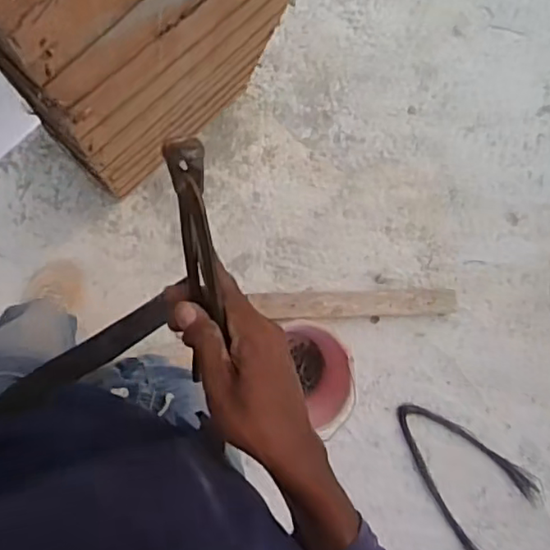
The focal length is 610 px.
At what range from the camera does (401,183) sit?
155.8 centimetres

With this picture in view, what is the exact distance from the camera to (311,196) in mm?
1489

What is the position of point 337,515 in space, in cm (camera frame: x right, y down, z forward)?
(4.6, 17.6, 44.3)

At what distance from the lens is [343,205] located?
151.1 centimetres

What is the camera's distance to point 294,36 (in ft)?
4.77

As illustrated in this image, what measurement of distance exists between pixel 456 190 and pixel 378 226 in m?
0.23

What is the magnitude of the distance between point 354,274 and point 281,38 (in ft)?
1.92

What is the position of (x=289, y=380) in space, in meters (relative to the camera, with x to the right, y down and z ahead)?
(0.011, 0.079, 0.457)

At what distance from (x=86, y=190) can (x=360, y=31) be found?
0.76 meters

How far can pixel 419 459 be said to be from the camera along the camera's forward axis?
5.091 feet

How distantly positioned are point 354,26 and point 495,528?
133.3 cm

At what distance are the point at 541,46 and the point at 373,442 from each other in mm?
1105

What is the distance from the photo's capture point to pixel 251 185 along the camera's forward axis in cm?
145.8

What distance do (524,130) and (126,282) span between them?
3.575 ft

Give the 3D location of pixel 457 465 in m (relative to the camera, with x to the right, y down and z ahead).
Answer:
(0.468, 0.490, 1.554)

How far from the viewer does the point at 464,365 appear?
159.1 cm

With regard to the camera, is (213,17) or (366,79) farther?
(366,79)

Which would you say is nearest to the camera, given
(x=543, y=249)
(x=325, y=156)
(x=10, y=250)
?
(x=10, y=250)

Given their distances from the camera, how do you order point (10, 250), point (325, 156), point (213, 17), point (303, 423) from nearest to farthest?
point (303, 423), point (213, 17), point (10, 250), point (325, 156)

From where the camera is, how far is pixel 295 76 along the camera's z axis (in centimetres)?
146.5

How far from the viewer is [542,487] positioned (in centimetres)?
164.3

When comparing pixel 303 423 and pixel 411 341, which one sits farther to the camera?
pixel 411 341

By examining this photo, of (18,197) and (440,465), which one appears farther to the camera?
(440,465)
